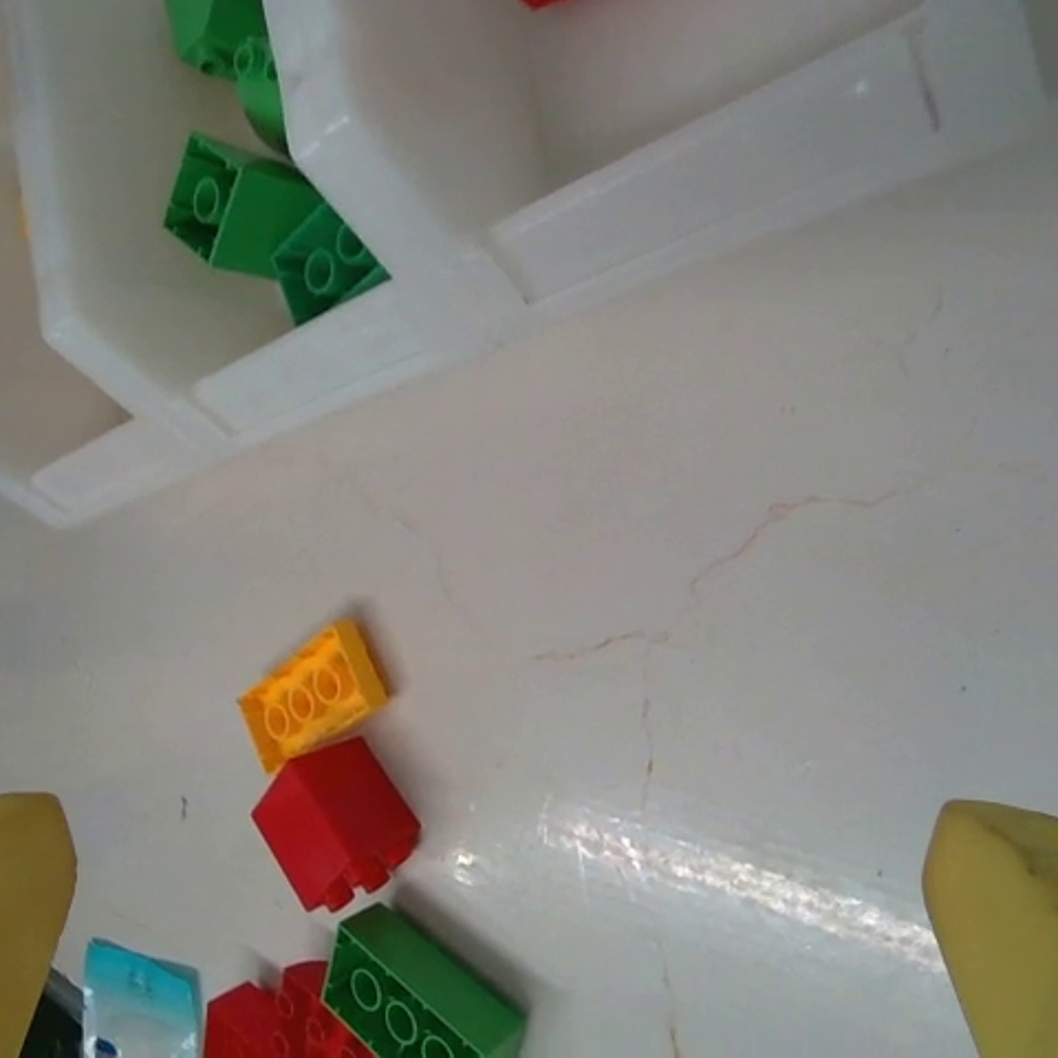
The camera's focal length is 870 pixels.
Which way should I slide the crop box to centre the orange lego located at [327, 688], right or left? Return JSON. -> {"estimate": "left"}
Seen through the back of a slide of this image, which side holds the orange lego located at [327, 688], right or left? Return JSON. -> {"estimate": "right"}
